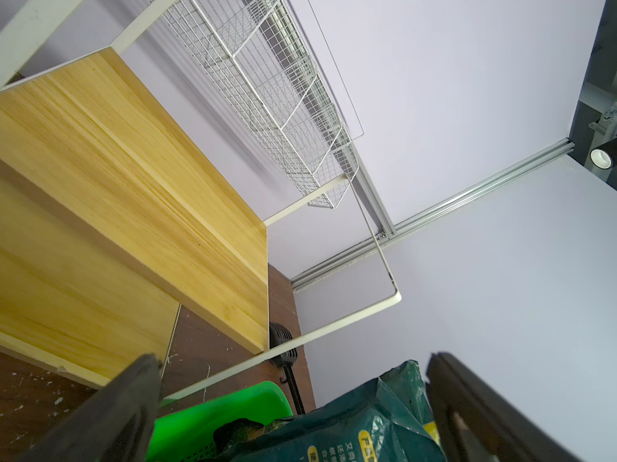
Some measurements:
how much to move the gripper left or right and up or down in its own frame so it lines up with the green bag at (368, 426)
The gripper should go 0.061m right and 0.155m down.
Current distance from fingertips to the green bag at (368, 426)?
Something like 0.178m.
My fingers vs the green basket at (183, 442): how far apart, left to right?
0.127m left or so.
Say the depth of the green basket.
Estimated at 0.331m.
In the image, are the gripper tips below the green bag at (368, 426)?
No.
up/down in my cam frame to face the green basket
That's a move down.
